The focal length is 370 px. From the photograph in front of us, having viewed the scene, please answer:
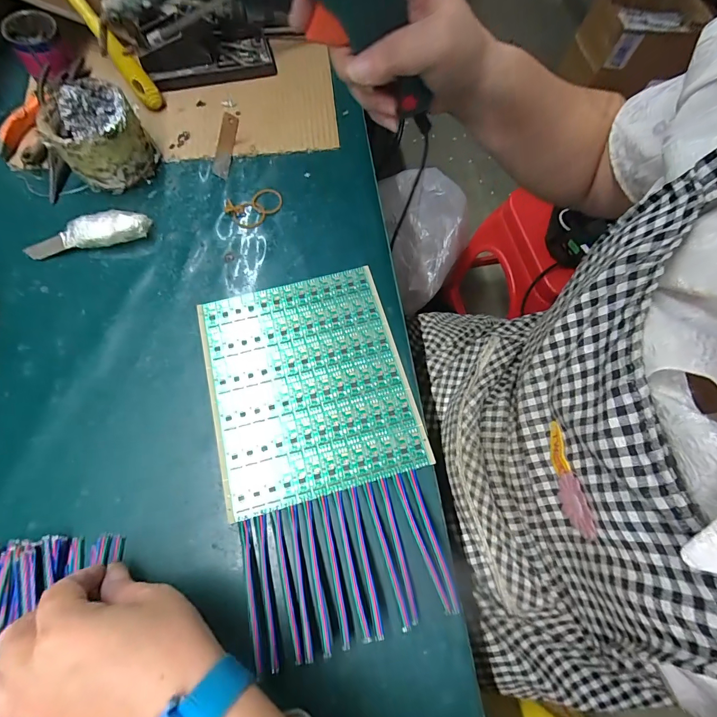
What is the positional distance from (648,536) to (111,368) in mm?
393

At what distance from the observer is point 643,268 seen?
203 millimetres

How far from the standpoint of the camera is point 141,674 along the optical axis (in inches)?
6.95

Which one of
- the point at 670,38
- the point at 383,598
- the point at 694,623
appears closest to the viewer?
the point at 694,623

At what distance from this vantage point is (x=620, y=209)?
14.60 inches

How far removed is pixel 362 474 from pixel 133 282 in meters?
0.28

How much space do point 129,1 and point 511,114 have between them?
0.887 feet

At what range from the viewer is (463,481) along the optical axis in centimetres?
34.2

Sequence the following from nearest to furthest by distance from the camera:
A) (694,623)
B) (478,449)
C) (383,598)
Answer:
(694,623) → (383,598) → (478,449)

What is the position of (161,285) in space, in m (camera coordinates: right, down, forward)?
(-0.187, -0.070, 0.356)

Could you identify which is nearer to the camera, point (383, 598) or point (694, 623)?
point (694, 623)

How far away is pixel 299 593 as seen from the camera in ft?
0.85

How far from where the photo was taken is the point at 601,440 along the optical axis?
19.7cm

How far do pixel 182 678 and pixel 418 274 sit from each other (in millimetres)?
762

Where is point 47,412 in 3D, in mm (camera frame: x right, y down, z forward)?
(-257, 45, 308)

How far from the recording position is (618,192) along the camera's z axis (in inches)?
13.99

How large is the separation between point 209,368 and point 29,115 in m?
0.36

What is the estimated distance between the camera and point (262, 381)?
0.32 meters

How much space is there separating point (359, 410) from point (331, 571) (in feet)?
0.40

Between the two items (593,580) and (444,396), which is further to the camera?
(444,396)

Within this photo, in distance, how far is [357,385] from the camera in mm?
320

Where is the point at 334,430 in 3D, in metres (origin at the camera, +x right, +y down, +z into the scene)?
(-0.020, 0.059, 0.306)

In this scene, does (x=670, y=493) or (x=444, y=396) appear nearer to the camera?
(x=670, y=493)
